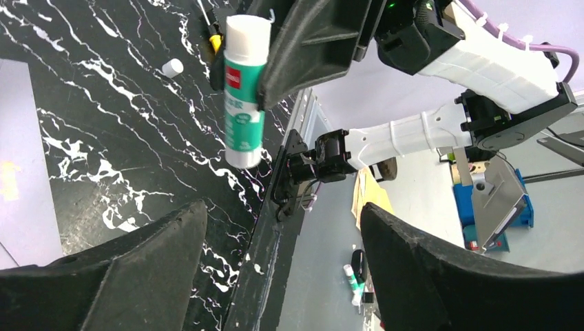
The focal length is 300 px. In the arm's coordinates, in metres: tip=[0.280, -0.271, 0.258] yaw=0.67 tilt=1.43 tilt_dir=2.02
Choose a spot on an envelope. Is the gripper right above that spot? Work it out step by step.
Envelope: pixel (29, 230)
Going straight down, the gripper lands at: (62, 248)
Offset right in the image: about -0.029 m
Offset up in the image: about 0.010 m
Image right, in the arm's axes = (cos(yaw), sin(yaw)) = (cos(0.67), sin(0.67)) = (0.784, 0.621)
Image up, in the arm's axes = (-sin(yaw), cos(yaw)) = (-0.621, 0.784)
Move = offset right * image right + offset up * image up = -0.029 * (0.784, 0.621) + 0.010 * (-0.621, 0.784) = (-0.029, -0.010) m
New position = tip + move = (0.280, -0.271) + (-0.029, -0.010) = (0.251, -0.281) m
Distance to move = sqrt((-0.029)^2 + (-0.010)^2) = 0.031 m
Lined up (within 0.02 m)? 0.031 >= 0.02, so no
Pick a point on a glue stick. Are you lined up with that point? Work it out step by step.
Glue stick: pixel (248, 27)
Going straight down, the gripper lands at: (62, 248)
Offset right in the image: about -0.058 m, after correcting for the viewing angle (in raw pixels, the point is right of the landing spot)
Offset up in the image: about 0.050 m
Image right, in the arm's axes = (cos(yaw), sin(yaw)) = (cos(0.67), sin(0.67)) = (0.784, 0.621)
Image up, in the arm's axes = (-sin(yaw), cos(yaw)) = (-0.621, 0.784)
Move = offset right * image right + offset up * image up = -0.058 * (0.784, 0.621) + 0.050 * (-0.621, 0.784) = (-0.077, 0.003) m
New position = tip + move = (0.280, -0.271) + (-0.077, 0.003) = (0.203, -0.268) m
Distance to move = sqrt((-0.077)^2 + 0.003^2) = 0.077 m
Lined up (within 0.02 m)? 0.077 >= 0.02, so no
